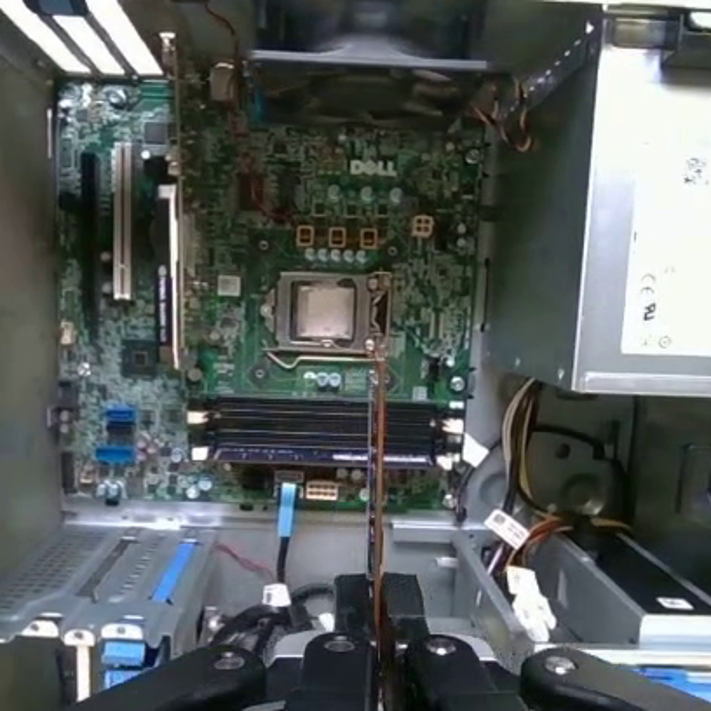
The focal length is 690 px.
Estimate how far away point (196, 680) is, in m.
0.10
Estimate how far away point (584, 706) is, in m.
0.10
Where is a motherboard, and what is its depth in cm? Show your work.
Position in the image: (243, 255)
Opposite edges: (60, 283), (473, 296)
Span in pixels = sqrt((473 - 60)^2 + (296 - 283)^2) = 413 px
True span ≈ 24.2 cm
Distance from the camera = focal length * true span / span in pixels = 690 * 24.2 / 413 = 40.4 cm
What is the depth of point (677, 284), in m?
0.27
